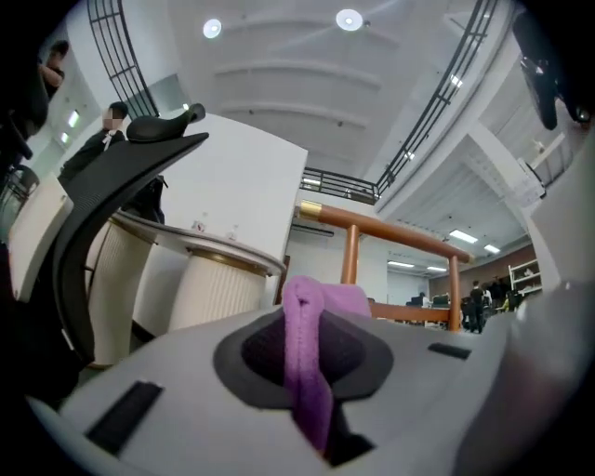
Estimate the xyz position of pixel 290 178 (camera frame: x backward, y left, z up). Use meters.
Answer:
(-1.073, 0.059, 0.493)

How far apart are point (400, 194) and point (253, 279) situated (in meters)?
2.652

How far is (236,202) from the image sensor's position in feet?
3.072

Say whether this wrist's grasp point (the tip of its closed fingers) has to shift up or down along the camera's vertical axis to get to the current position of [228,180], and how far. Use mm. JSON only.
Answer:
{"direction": "up", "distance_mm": 519}

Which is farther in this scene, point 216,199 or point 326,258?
point 326,258

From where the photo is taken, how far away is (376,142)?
10.736 ft

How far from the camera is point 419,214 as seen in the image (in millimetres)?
2332

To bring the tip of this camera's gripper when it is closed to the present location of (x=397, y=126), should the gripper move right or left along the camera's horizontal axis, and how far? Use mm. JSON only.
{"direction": "right", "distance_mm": 2650}

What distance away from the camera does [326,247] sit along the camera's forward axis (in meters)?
3.582

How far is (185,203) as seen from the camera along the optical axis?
89.5cm

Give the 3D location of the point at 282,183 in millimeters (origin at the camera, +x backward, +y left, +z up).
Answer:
(-1041, 122, 432)

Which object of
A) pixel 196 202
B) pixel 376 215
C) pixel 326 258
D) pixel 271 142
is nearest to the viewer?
pixel 196 202

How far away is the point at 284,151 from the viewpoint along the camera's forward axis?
1192mm

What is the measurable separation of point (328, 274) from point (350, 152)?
4.221 m

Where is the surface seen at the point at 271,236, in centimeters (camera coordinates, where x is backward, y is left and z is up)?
(-86.9, 16.9, 1.6)

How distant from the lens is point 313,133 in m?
4.052

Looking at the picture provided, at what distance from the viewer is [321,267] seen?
338.8cm

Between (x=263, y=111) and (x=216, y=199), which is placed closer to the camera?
(x=216, y=199)

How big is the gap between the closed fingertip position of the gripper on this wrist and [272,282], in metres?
0.696

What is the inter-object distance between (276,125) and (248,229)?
502.4 cm

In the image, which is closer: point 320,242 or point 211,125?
point 211,125

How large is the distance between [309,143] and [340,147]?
3.703ft

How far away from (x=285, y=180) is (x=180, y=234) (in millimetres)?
918

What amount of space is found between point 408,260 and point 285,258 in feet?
15.585

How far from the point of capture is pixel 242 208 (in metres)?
0.920

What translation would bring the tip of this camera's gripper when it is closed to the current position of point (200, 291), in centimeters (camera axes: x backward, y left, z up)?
(-17.0, 23.8, -7.0)

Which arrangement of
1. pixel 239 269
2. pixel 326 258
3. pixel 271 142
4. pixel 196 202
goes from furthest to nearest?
pixel 326 258
pixel 271 142
pixel 196 202
pixel 239 269
